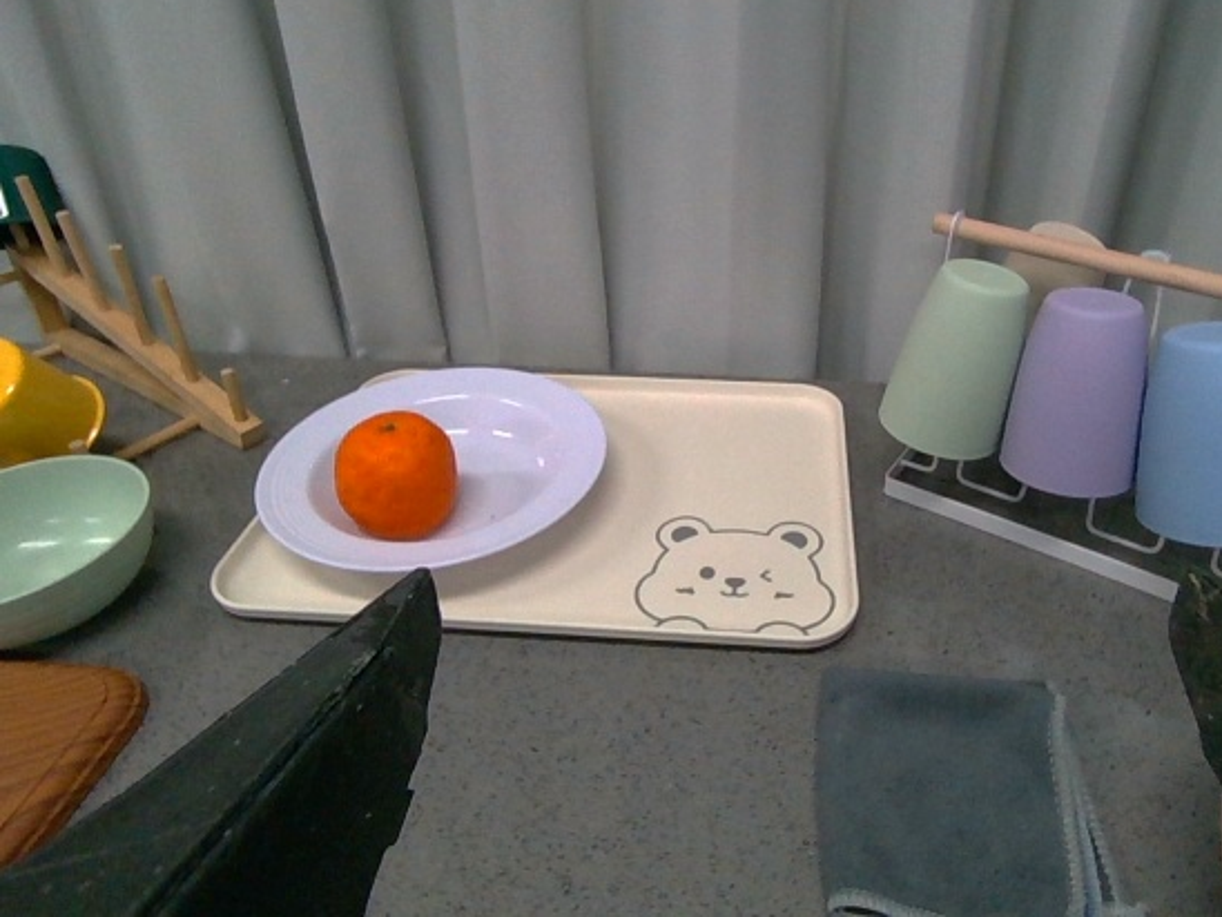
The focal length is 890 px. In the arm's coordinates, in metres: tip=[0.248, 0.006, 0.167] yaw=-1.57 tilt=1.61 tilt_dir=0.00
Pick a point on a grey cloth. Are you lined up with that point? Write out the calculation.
Grey cloth: pixel (951, 797)
Going straight down, the gripper lands: below the image
Offset right in the image ≈ 0.093 m
Offset up in the image ≈ 0.189 m
Image right, in the arm's axes = (cos(yaw), sin(yaw)) = (cos(-1.57), sin(-1.57)) = (0.001, -1.000)
Image up, in the arm's axes = (-sin(yaw), cos(yaw)) = (1.000, 0.001)
Move = offset right × image right + offset up × image up = 0.093 × (0.001, -1.000) + 0.189 × (1.000, 0.001) = (0.189, -0.093) m
New position = tip + move = (0.248, 0.006) + (0.189, -0.093) = (0.437, -0.087) m
Length of the move = √(0.189² + (-0.093)²) = 0.211 m
Lined up (within 0.02 m)? 0.211 ≥ 0.02, so no
